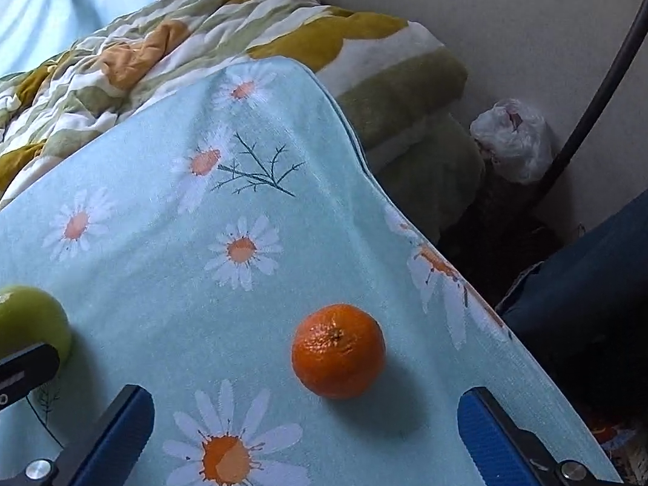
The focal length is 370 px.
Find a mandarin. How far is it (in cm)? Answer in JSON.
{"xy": [338, 349], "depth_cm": 12.9}
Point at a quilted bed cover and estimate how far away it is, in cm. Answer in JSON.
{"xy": [59, 91], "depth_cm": 67.8}
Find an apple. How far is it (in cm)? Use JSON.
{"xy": [23, 325], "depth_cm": 14.2}
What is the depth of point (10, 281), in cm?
20.9
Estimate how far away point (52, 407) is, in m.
0.17
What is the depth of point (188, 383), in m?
0.16
